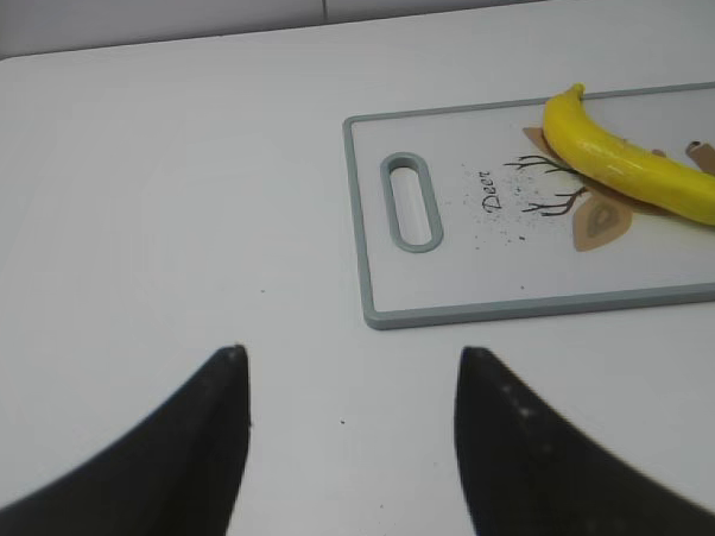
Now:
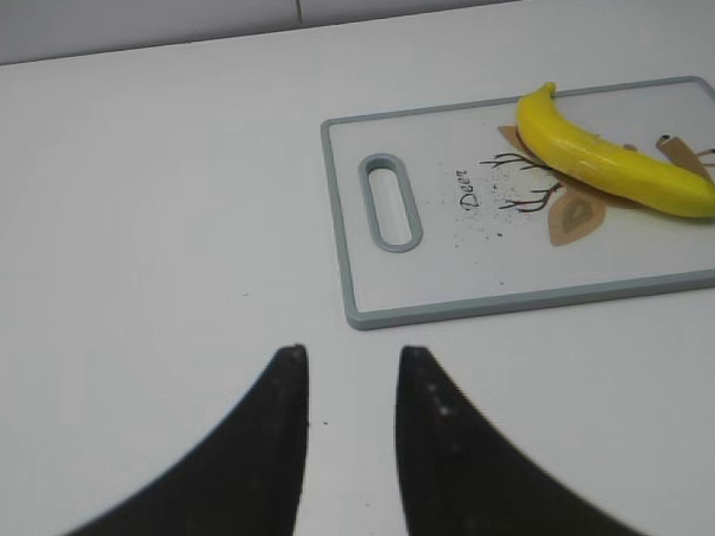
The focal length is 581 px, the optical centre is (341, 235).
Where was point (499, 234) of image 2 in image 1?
[521, 237]
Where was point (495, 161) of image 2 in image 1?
[519, 163]
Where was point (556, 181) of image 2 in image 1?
[581, 185]
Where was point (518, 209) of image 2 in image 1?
[541, 213]
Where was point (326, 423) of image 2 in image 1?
[343, 423]
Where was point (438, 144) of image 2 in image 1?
[462, 144]
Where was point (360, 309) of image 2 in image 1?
[378, 309]
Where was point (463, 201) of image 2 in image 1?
[486, 203]
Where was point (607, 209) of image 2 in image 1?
[634, 215]
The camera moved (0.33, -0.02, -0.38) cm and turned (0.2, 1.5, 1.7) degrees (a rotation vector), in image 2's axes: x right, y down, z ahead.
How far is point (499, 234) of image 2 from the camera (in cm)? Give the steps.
Match in image 1: (521, 237)
Lens distortion: small
Without the rotation = (521, 237) rotated by (-0.2, -1.5, -1.7) degrees = (504, 234)
Disparity in x = 504 - 499 = 5 px, too small to triangulate
Depth by eye ≈ 45.1 cm
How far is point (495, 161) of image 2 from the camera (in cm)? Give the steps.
Match in image 1: (519, 163)
Lens distortion: small
Without the rotation = (519, 163) rotated by (-0.2, -1.5, -1.7) degrees = (500, 161)
Disparity in x = 500 - 495 = 5 px, too small to triangulate
Depth by eye ≈ 50.4 cm
